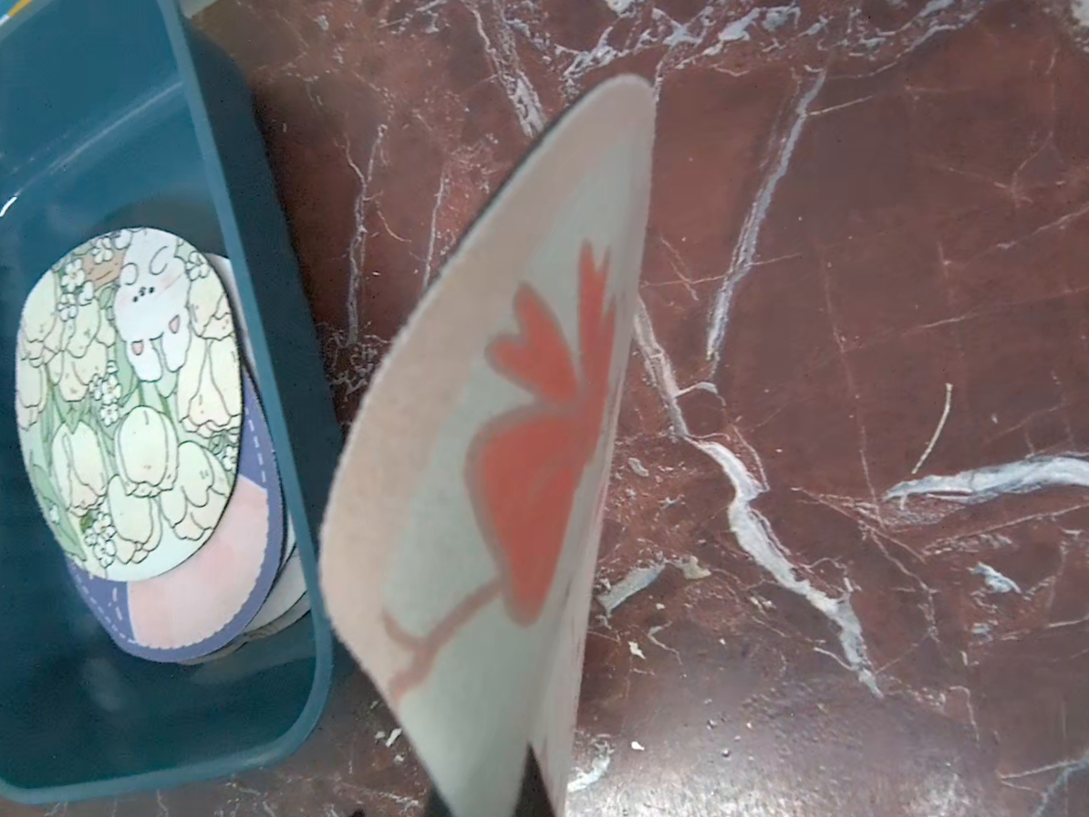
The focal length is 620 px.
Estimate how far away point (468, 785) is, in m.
0.065
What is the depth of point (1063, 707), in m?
0.223
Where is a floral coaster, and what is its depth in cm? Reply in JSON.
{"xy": [129, 356], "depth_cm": 32.7}
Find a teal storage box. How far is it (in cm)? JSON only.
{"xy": [81, 131], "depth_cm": 36.8}
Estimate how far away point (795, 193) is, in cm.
25.1
